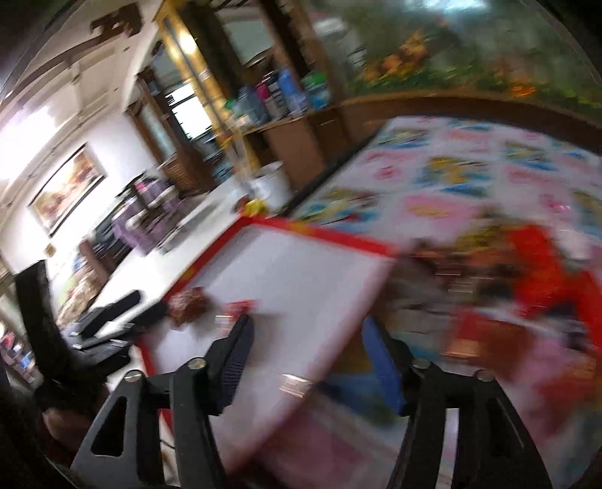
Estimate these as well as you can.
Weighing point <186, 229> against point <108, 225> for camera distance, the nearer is point <186, 229>.
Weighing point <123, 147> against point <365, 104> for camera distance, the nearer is point <365, 104>.
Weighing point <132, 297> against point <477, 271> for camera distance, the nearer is point <477, 271>.
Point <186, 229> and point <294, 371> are 119.0 inches apart.
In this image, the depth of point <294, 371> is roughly 7.0 inches.
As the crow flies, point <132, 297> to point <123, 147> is 205.9 inches.
